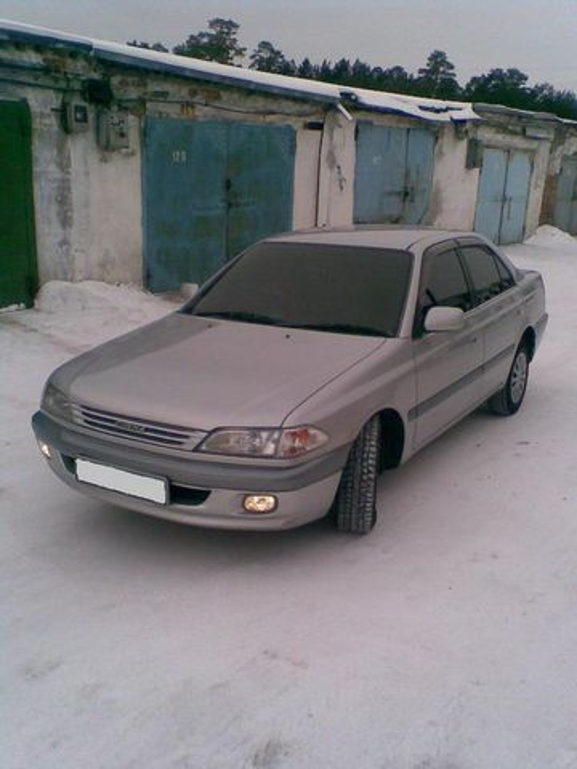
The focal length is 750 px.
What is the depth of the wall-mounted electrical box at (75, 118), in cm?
765.6
